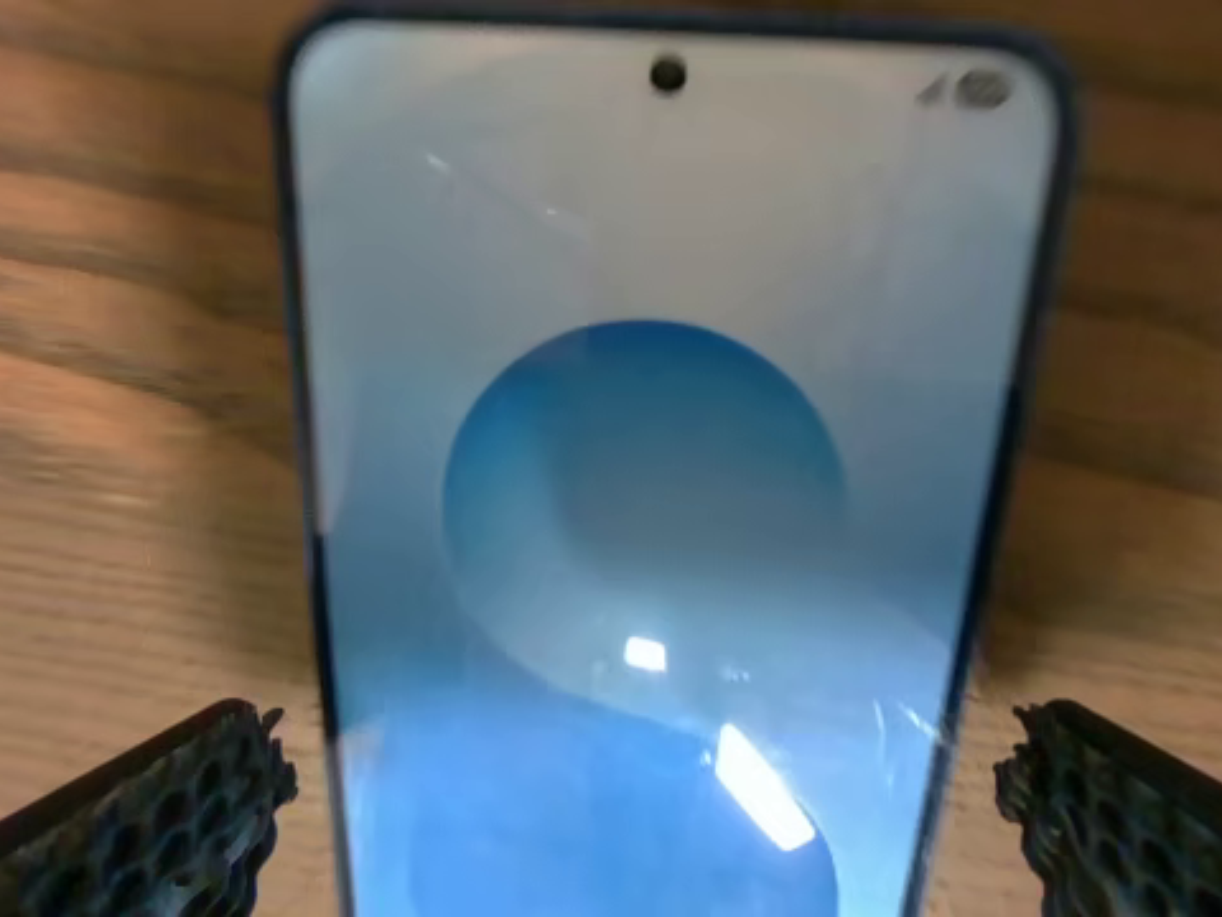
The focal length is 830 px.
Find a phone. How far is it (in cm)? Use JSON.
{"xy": [670, 238], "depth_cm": 8.1}
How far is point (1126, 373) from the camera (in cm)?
9.0
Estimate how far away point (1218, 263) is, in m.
0.09
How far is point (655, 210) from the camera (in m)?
0.08
